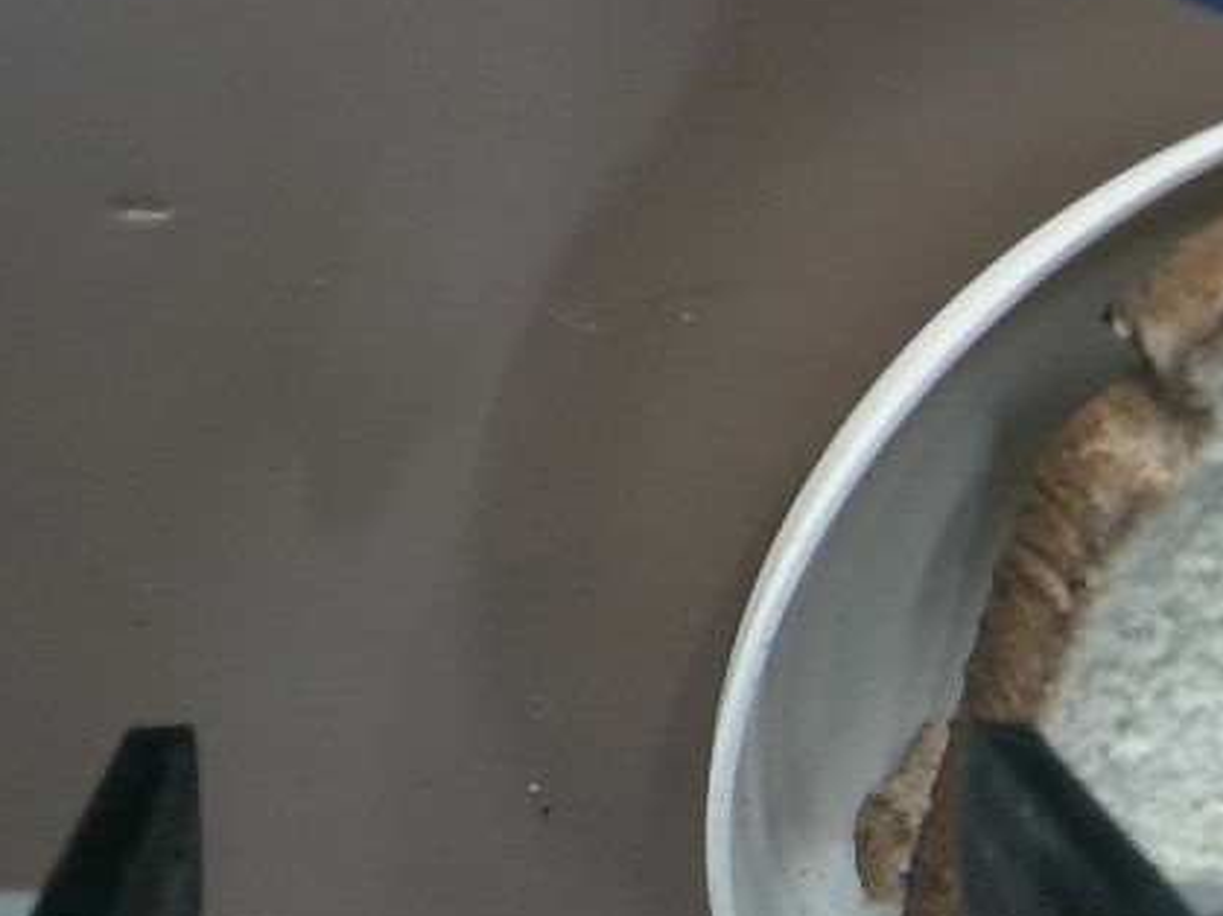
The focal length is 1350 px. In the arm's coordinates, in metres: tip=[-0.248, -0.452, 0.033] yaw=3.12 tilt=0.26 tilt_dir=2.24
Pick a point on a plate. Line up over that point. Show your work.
Plate: pixel (853, 643)
Where the gripper would land: (503, 593)
Error right in the image ≈ 0.055 m
Error up in the image ≈ -0.014 m
Image right, in the arm's axes = (cos(yaw), sin(yaw)) = (cos(3.12), sin(3.12)) = (-1.000, 0.022)
Image up, in the arm's axes = (-sin(yaw), cos(yaw)) = (-0.022, -1.000)
Move = error right * image right + error up * image up = 0.055 * (-1.000, 0.022) + (-0.014) * (-0.022, -1.000) = (-0.055, 0.015) m
New position = tip + move = (-0.248, -0.452) + (-0.055, 0.015) = (-0.303, -0.437) m
Length of the move = sqrt((-0.055)^2 + 0.015^2) = 0.057 m
Lined up already (within 0.02 m)? 0.057 >= 0.02, so no
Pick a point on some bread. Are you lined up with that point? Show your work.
Bread: pixel (1186, 622)
Where the gripper would land: (503, 593)
Error right in the image ≈ 0.083 m
Error up in the image ≈ 0.008 m (as if seen from straight overhead; perspective puts the point's pixel below the landing spot)
Image right, in the arm's axes = (cos(yaw), sin(yaw)) = (cos(3.12), sin(3.12)) = (-1.000, 0.022)
Image up, in the arm's axes = (-sin(yaw), cos(yaw)) = (-0.022, -1.000)
Move = error right * image right + error up * image up = 0.083 * (-1.000, 0.022) + 0.008 * (-0.022, -1.000) = (-0.083, -0.006) m
New position = tip + move = (-0.248, -0.452) + (-0.083, -0.006) = (-0.331, -0.458) m
Length of the move = sqrt((-0.083)^2 + (-0.006)^2) = 0.083 m
Lined up (within 0.02 m)? 0.083 >= 0.02, so no
